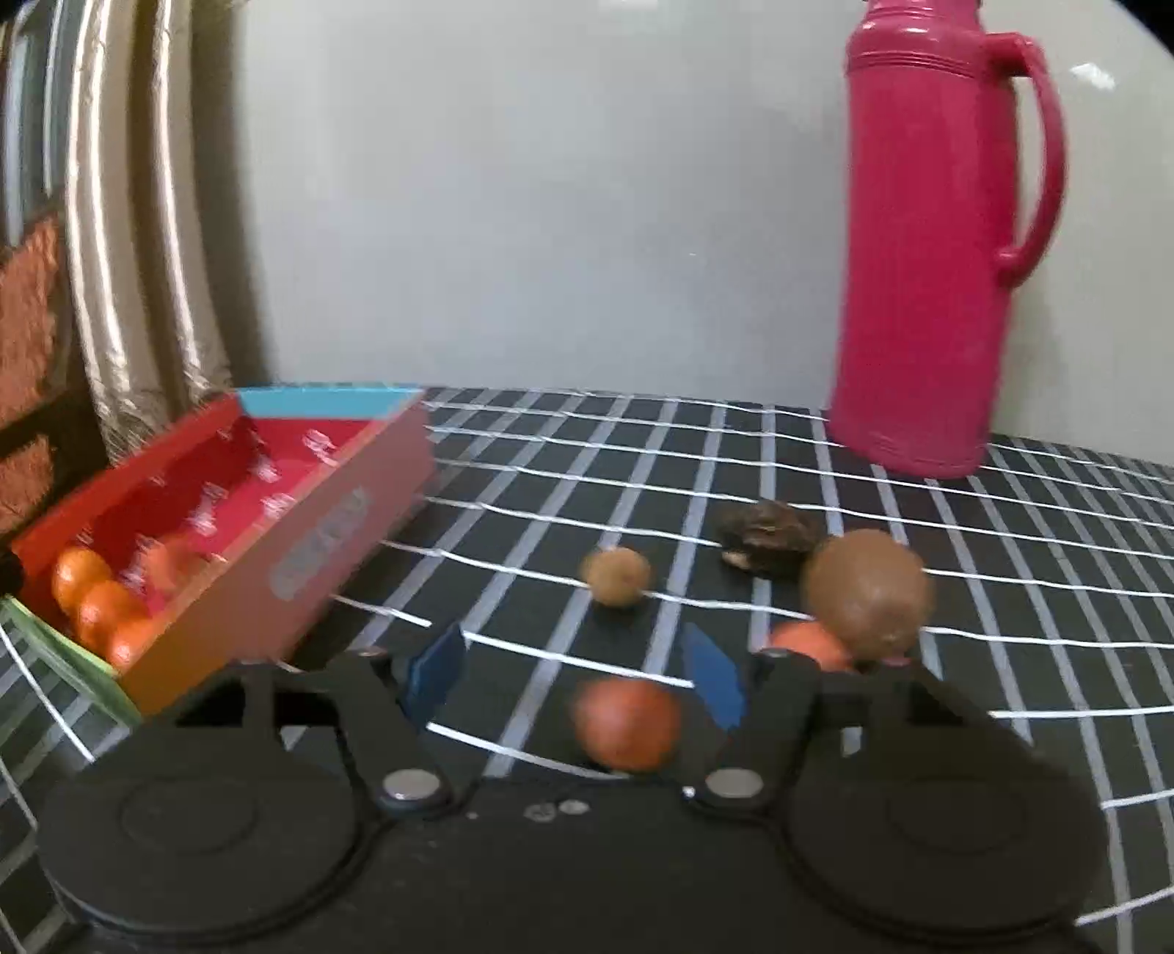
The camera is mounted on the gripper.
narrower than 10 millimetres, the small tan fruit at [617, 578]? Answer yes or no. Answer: No
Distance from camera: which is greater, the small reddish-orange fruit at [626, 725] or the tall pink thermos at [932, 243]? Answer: The tall pink thermos
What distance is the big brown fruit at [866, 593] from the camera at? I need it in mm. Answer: 175 millimetres
